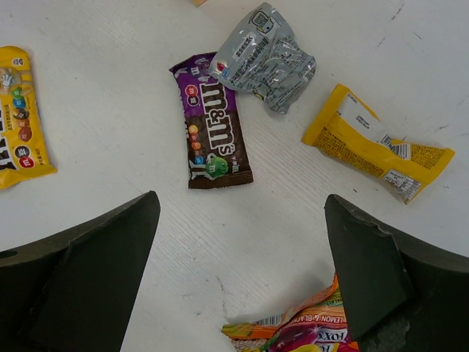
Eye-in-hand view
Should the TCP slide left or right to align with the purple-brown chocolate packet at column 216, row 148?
left
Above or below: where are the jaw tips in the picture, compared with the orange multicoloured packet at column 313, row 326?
above
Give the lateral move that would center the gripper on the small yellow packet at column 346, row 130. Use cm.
right 9 centimetres
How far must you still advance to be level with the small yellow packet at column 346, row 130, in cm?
13 centimetres
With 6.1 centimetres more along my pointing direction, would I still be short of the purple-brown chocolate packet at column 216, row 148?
yes
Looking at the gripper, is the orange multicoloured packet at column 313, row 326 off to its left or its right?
right
